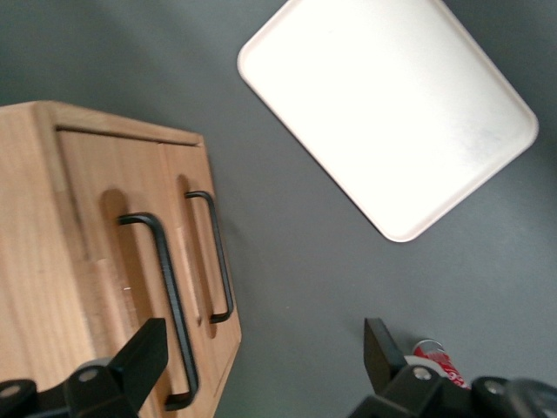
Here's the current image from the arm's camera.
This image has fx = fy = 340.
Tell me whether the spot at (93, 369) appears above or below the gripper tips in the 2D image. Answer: below
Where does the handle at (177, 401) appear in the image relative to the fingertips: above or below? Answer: below
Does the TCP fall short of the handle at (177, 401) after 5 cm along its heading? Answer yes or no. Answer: yes
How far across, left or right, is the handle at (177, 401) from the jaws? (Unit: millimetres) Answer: 81 to the left
